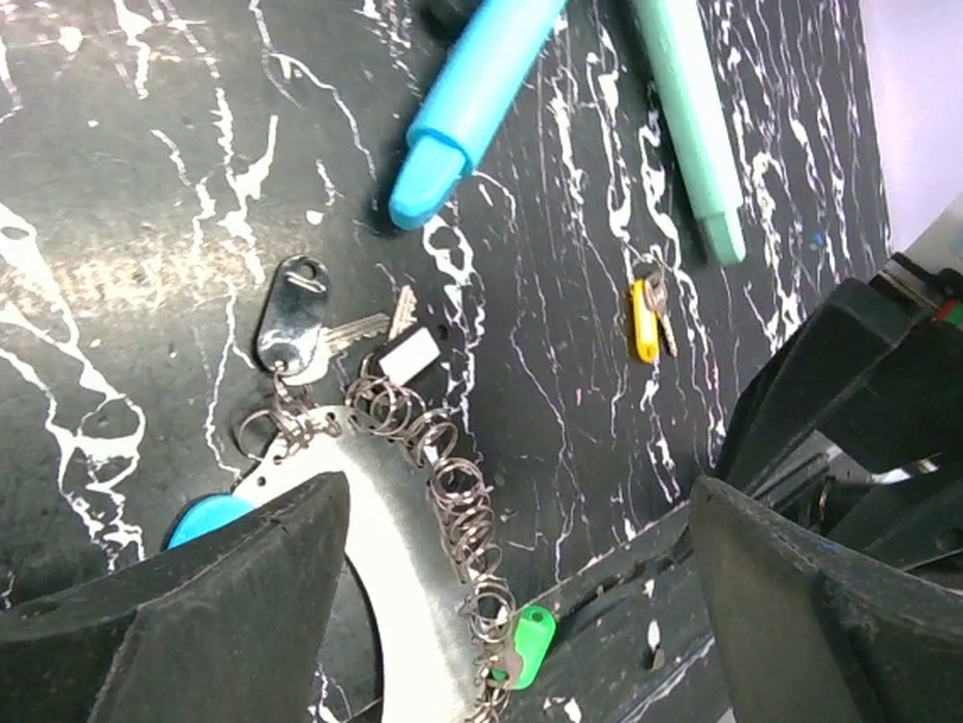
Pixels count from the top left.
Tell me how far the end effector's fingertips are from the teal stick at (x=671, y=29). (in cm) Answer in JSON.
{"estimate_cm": 34.0}
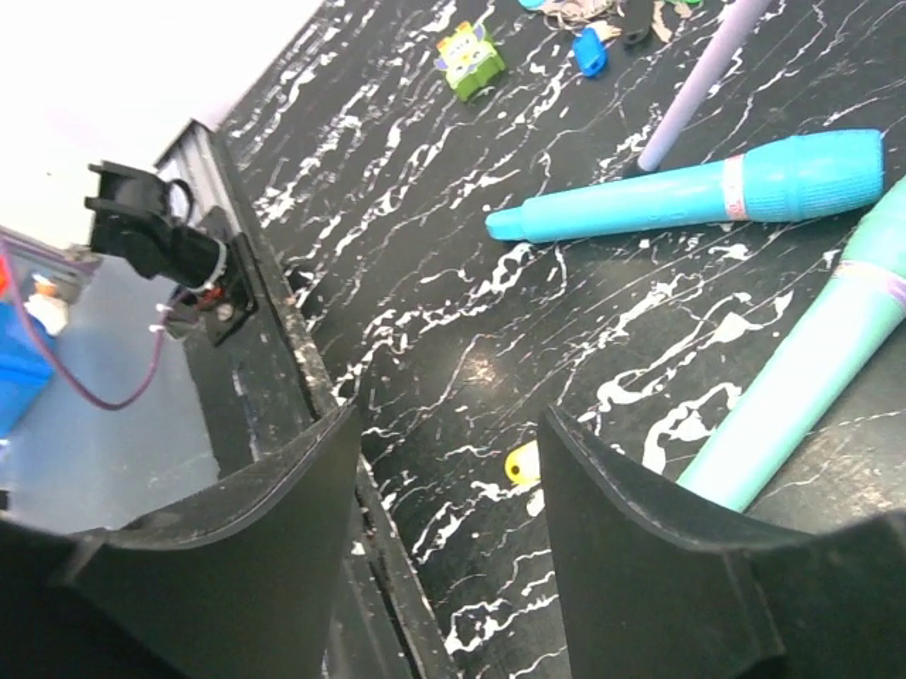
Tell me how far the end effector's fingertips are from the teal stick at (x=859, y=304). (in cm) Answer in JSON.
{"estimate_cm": 21.8}
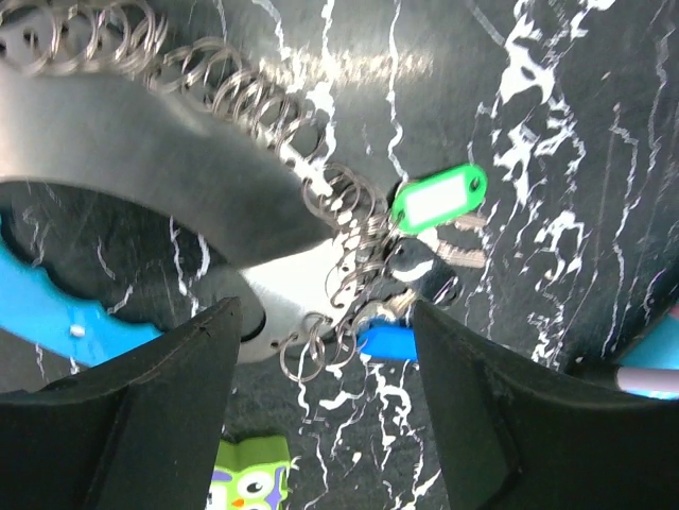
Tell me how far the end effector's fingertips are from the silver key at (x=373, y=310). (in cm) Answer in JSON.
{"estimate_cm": 6.0}
